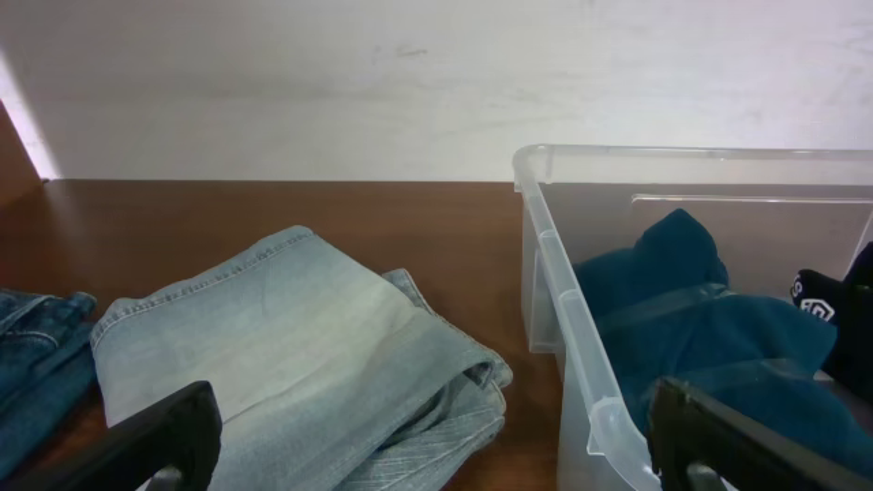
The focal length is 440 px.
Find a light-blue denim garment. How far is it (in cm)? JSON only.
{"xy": [356, 386], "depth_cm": 26.5}
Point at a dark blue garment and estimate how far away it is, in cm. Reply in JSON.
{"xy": [47, 362], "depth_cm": 27.8}
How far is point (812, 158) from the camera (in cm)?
34.2
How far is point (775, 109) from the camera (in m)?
0.567
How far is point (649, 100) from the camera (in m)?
0.561
